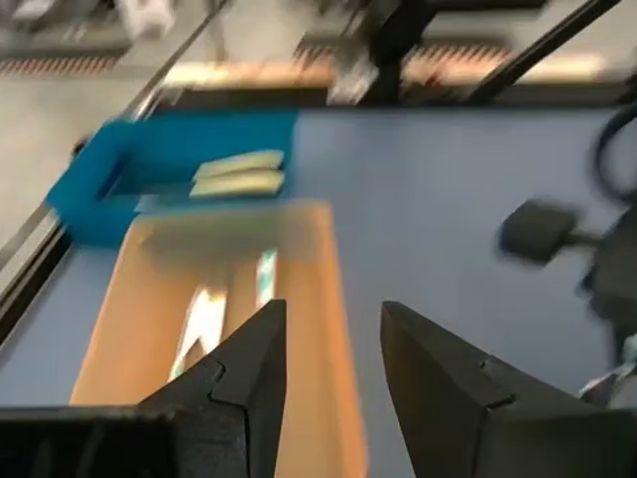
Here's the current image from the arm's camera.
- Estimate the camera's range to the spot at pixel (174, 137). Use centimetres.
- Looks like 55.8 centimetres.
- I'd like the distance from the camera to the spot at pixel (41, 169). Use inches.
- The spot at pixel (41, 169) sits about 83.1 inches away.
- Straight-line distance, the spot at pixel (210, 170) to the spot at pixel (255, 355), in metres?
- 0.499 metres
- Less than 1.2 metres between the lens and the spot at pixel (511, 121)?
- Yes.
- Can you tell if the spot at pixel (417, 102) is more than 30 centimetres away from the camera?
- Yes.
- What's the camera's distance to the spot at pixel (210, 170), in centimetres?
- Close to 54.3 centimetres.
